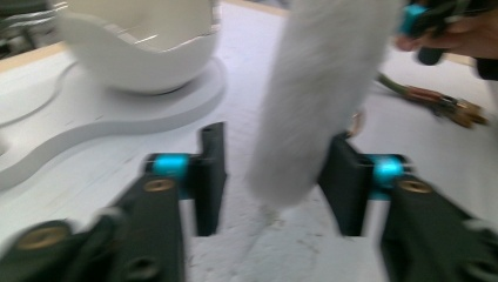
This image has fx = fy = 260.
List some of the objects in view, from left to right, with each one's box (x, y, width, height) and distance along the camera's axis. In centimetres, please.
white wavy tray: [0, 54, 226, 135]; 21.7 cm
white bowl: [54, 0, 166, 94]; 18.9 cm

